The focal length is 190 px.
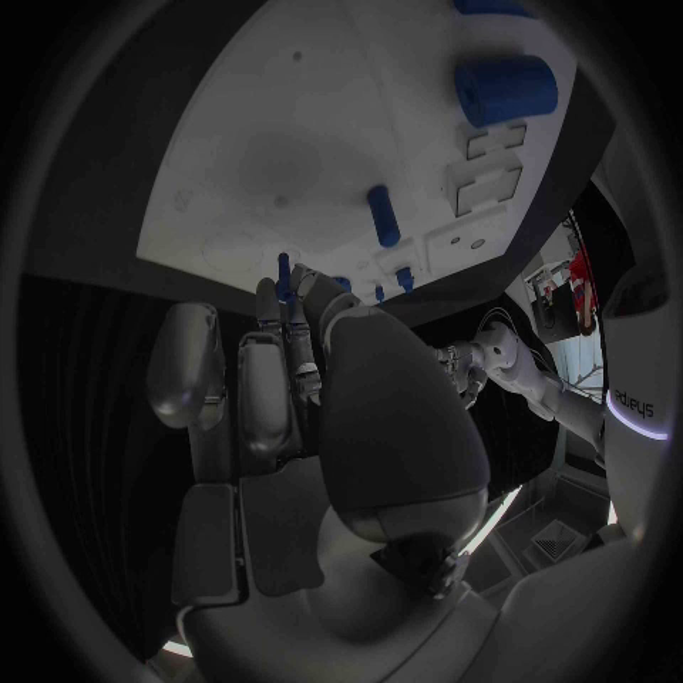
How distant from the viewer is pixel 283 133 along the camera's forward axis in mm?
76

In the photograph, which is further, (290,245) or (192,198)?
(290,245)

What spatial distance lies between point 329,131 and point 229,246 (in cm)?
12.7

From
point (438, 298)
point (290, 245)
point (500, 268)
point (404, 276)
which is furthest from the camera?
point (438, 298)

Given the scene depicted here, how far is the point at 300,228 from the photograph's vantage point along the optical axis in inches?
5.95

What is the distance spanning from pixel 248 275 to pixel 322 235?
10.5 centimetres

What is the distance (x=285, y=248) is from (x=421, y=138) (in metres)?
0.141

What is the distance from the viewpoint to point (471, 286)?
423 millimetres

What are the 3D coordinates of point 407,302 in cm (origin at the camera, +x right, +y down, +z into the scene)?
(17.2, -7.5, 44.5)

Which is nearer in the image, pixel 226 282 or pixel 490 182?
pixel 490 182

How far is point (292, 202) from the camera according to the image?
12.3 centimetres

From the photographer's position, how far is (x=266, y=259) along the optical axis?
0.625 ft

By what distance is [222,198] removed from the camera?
0.104 m

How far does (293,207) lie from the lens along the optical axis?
127mm

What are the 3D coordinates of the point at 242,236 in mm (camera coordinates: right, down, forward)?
(-85, -75, 151)

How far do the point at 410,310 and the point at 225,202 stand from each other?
506 mm

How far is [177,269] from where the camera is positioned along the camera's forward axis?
0.159 m

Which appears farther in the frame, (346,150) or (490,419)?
(490,419)

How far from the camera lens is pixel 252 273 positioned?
0.689 feet

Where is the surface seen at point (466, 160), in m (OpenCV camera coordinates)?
(0.098, -0.111, 0.101)

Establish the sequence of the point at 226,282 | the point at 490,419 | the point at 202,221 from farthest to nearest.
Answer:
the point at 490,419
the point at 226,282
the point at 202,221

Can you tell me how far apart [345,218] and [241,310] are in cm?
22.8
